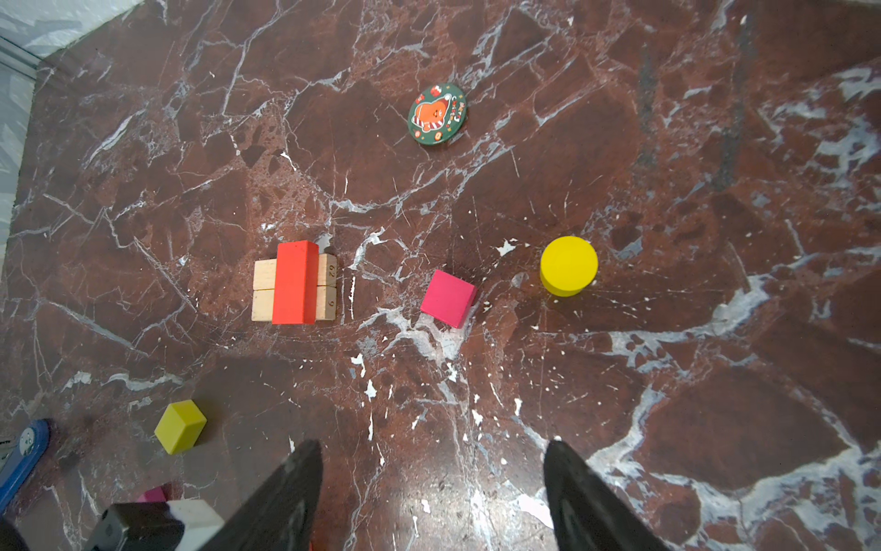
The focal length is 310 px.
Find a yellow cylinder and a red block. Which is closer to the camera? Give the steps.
Yellow cylinder: pixel (570, 262), depth: about 17.8 cm
Red block: pixel (451, 293), depth: about 21.4 cm
Comparison: 17.8 < 21.4
Closer: yellow cylinder
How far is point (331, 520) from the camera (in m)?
0.234
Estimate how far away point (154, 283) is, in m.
0.337
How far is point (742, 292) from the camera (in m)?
0.176
